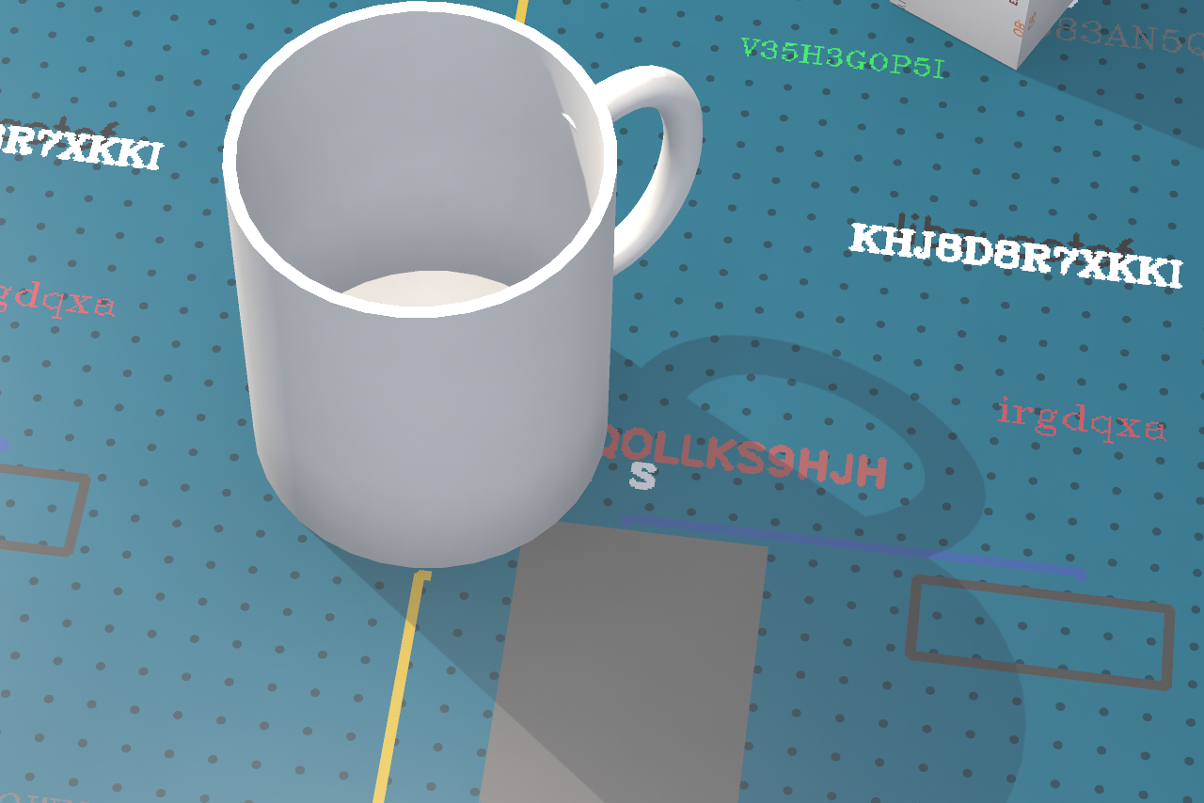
What's the straight distance from the mug at pixel x=434, y=214 over to point x=293, y=231?
41 mm
Estimate the distance between the camera and the mug at pixel x=434, y=214.
903 mm
What's the distance to point x=306, y=509 from the camera position?
879 mm
